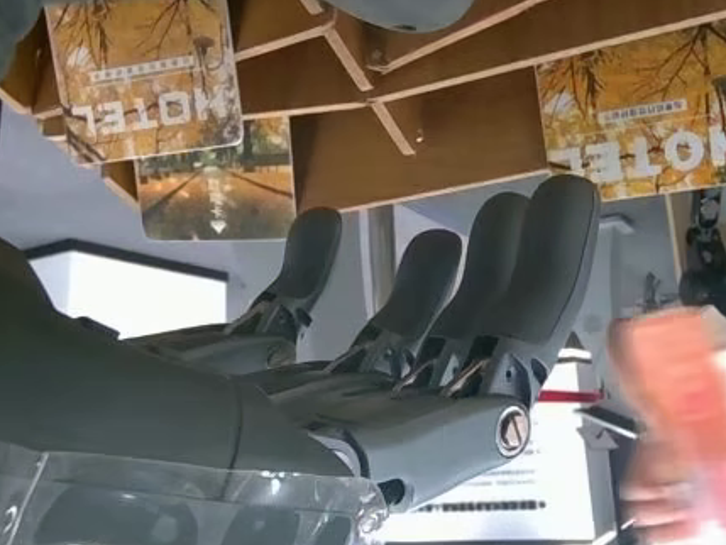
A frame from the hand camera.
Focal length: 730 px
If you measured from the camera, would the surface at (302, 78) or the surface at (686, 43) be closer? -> the surface at (686, 43)
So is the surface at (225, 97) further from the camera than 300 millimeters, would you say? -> no
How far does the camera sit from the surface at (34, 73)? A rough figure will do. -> roughly 228 millimeters
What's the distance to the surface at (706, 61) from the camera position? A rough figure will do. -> roughly 173 millimeters
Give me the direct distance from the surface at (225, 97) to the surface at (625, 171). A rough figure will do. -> roughly 106 millimeters
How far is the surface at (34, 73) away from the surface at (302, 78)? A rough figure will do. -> roughly 84 millimeters
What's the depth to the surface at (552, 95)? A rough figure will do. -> roughly 193 millimeters
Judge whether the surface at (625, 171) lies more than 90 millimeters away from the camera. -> yes
